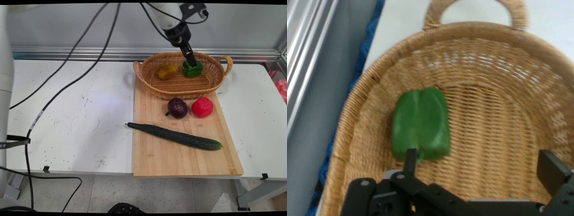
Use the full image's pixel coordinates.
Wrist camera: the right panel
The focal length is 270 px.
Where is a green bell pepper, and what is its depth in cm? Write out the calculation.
Position in the image: (420, 124)
Edges: (417, 90), (422, 160)
Size in the image = √((422 − 417)² + (160 − 90)²) = 70 px
Physical size ≈ 7.8 cm
Depth = focal length × physical size ÷ size in the image = 270 × 7.8 ÷ 70 = 30.1 cm
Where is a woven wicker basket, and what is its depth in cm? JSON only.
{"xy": [488, 29], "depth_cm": 29.7}
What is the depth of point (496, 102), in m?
0.342
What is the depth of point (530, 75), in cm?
31.7
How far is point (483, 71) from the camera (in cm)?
34.5
